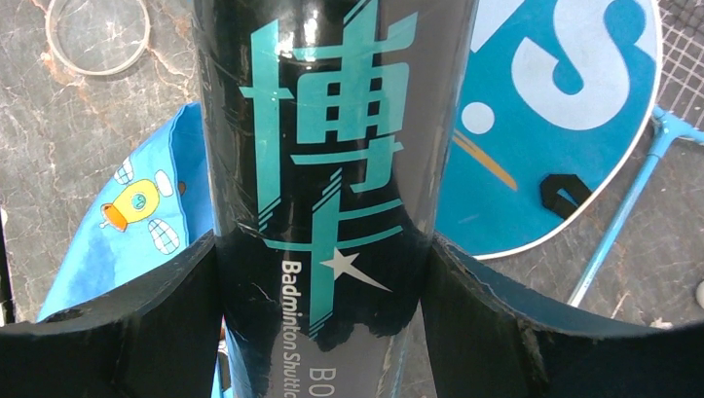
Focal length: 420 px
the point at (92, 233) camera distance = 9.3 inches.
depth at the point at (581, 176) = 10.6 inches.
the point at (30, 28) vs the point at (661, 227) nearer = The point at (30, 28).
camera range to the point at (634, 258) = 11.9 inches.
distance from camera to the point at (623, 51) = 10.4 inches.
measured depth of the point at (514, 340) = 2.8 inches.
